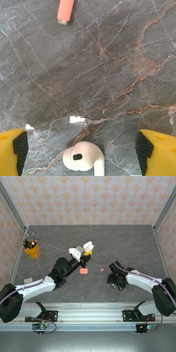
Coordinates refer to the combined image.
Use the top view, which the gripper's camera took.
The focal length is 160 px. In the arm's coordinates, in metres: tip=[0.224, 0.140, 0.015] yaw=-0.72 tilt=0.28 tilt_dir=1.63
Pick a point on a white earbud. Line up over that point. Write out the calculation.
White earbud: at (81, 157)
Spot straight below the gripper: (81, 136)
Error right in the image ≈ 0.002 m
Error up in the image ≈ -0.007 m
Image right, in the arm's axes = (cos(yaw), sin(yaw)) = (cos(-0.72), sin(-0.72)) = (0.752, -0.659)
Image up, in the arm's axes = (-sin(yaw), cos(yaw)) = (0.659, 0.752)
Move = error right * image right + error up * image up = 0.002 * (0.752, -0.659) + (-0.007) * (0.659, 0.752) = (-0.003, -0.007) m
Target = tip + move = (0.224, 0.140) + (-0.003, -0.007) = (0.221, 0.133) m
Distance to move = sqrt((-0.003)^2 + (-0.007)^2) = 0.008 m
Already lined up (within 0.02 m)? 0.008 < 0.02, so yes
